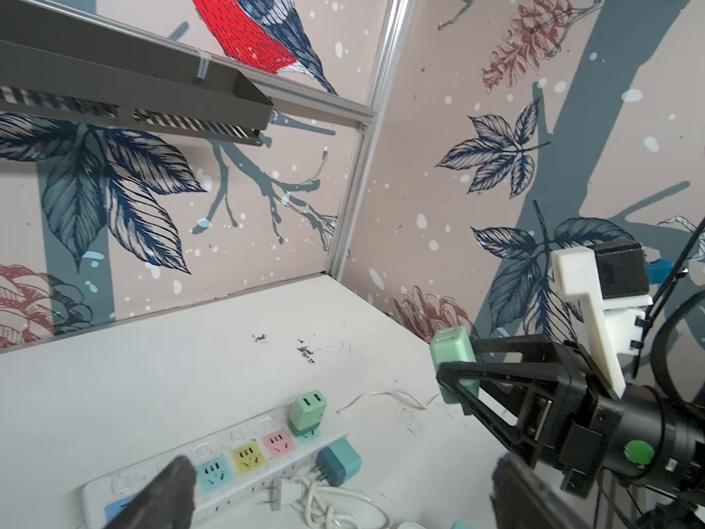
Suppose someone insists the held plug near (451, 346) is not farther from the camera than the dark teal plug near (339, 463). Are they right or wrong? Right.
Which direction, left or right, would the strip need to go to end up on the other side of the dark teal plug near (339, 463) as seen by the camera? Right.
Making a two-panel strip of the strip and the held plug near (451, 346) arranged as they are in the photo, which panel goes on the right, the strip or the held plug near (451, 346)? The held plug.
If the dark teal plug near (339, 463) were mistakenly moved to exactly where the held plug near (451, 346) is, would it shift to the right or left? Right.
